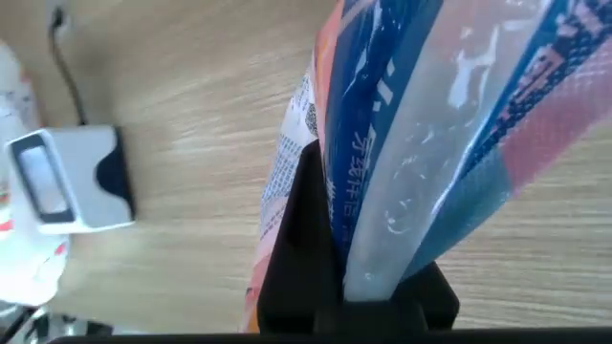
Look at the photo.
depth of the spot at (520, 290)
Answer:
About 21.3 centimeters
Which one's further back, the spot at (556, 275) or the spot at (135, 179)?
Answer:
The spot at (135, 179)
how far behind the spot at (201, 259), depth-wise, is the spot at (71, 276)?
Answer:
About 12.6 centimeters
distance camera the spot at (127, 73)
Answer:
About 37.3 centimeters
